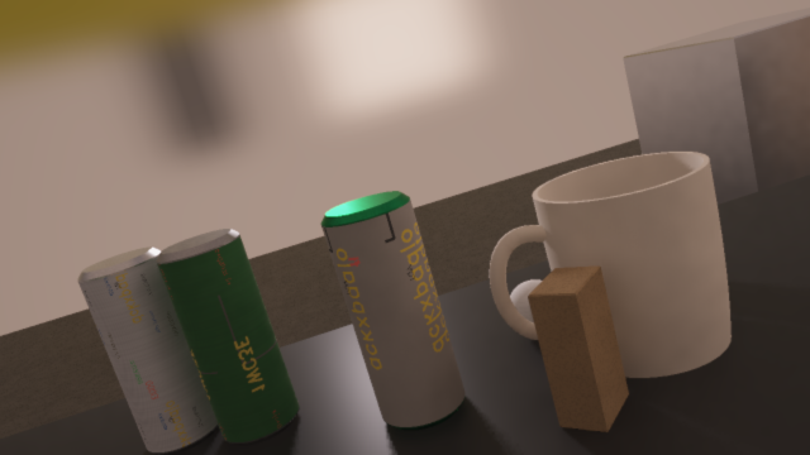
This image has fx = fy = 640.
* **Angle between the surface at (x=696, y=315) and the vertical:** 4°
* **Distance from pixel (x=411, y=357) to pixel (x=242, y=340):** 111 mm
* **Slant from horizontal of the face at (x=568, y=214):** 90°
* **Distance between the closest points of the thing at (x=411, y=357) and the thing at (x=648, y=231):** 32 mm
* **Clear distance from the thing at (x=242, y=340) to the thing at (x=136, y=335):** 8 mm
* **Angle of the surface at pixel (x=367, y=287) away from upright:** 0°
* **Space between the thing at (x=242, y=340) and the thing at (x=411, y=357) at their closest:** 64 mm
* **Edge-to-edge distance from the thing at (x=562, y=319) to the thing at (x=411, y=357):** 64 mm
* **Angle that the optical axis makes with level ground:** 12°
